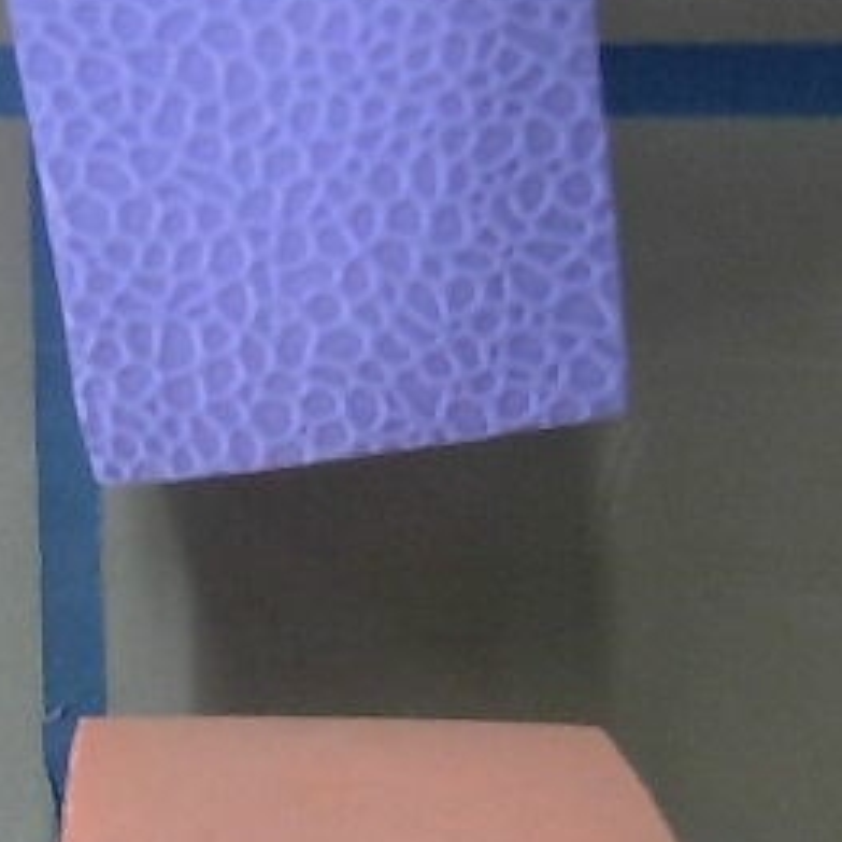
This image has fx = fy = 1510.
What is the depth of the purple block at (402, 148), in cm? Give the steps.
Real span ≈ 5.7 cm
Edge pixels: (43, 200), (606, 120)
Span in pixels = √((606 - 43)² + (200 - 120)²) = 569 px
Depth = focal length × real span / span in pixels = 1510 × 5.7 / 569 = 15.1 cm
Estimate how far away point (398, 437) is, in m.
0.16
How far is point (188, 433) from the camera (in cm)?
16.2
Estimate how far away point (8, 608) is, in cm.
23.6
